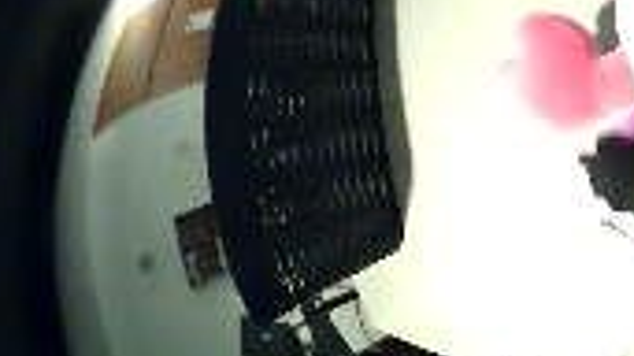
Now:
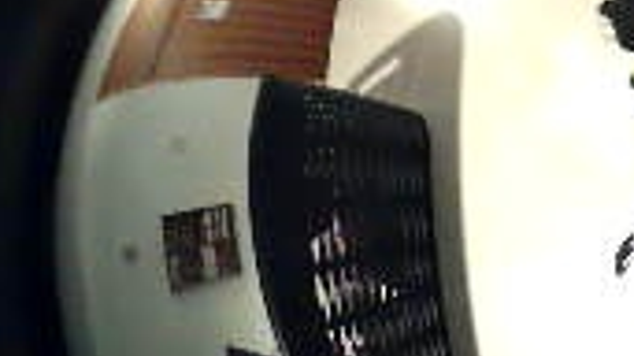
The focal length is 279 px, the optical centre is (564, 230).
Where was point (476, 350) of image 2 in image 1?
[405, 120]
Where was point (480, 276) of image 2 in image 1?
[406, 22]
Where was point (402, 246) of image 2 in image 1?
[340, 24]
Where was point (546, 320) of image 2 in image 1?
[460, 8]
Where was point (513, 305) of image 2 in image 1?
[432, 22]
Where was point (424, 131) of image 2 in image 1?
out of view
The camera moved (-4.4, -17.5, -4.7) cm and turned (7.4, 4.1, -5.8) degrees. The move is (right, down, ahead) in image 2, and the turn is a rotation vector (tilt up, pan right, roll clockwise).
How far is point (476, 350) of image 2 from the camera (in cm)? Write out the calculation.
In image 1: (405, 120)
Lens distortion: too large to triangulate
Estimated depth ≈ 22.8 cm
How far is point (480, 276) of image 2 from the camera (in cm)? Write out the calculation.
In image 1: (406, 22)
Lens distortion: too large to triangulate
Estimated depth ≈ 21.0 cm
